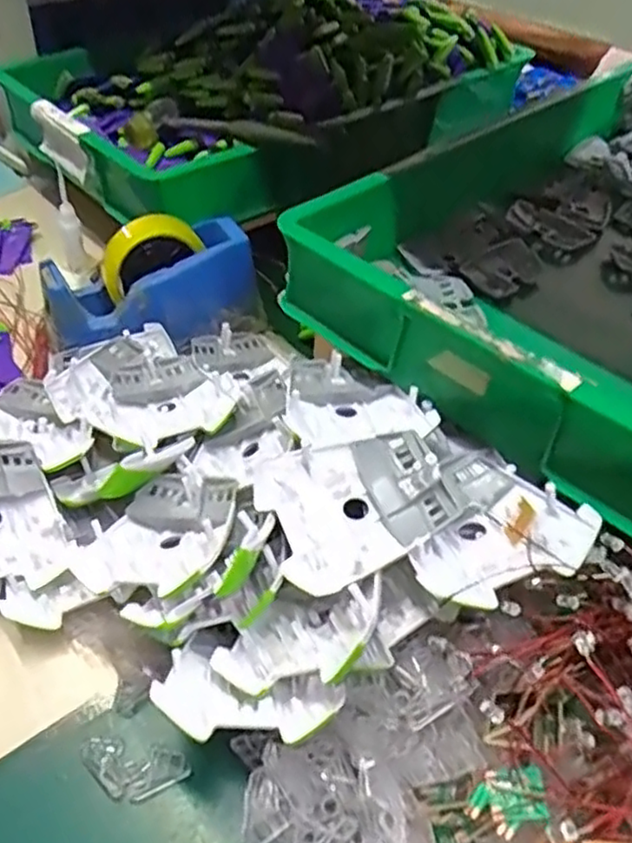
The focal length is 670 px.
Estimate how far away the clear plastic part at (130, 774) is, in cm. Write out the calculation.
Endpoints: (81, 756), (192, 774)
Actual size ≈ 6.6 cm
Size in pixels = sqrt((192 - 81)^2 + (774 - 756)^2) = 112 px
Distance from the camera = focal length * actual size / size in pixels = 670 * 6.6 / 112 = 39.5 cm
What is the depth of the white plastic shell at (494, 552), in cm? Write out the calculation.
Endpoints: (439, 599), (586, 505)
Actual size ≈ 9.8 cm
Size in pixels = sqrt((586 - 439)^2 + (599 - 505)^2) = 174 px
Distance from the camera = focal length * actual size / size in pixels = 670 * 9.8 / 174 = 37.7 cm
